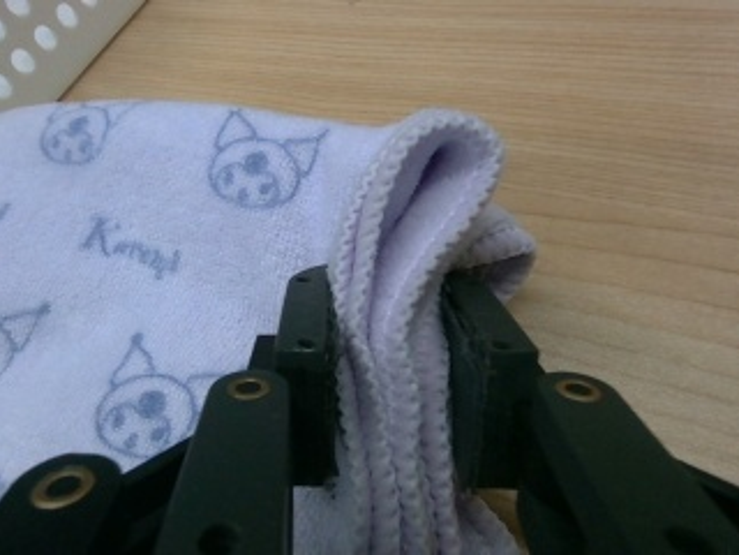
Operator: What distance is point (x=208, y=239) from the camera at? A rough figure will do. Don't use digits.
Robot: nine centimetres
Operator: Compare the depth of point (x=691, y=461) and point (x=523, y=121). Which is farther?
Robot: point (x=523, y=121)
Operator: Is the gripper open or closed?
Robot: The gripper is partly closed, with its jaws pinching folded fabric between them.
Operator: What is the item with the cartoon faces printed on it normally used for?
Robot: It is normally used for drying or wiping things.
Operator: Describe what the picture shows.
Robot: A black gripper pinches the folded edge of a pale lavender towel printed with cartoon faces, on a light wood-grain surface with part of a white perforated container in the corner.
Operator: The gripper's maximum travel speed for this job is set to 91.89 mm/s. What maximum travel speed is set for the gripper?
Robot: The maximum travel speed is set to 91.89 mm/s.
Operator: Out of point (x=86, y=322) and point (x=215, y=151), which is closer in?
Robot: point (x=86, y=322)
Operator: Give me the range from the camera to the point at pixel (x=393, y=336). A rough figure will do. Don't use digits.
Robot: eight centimetres
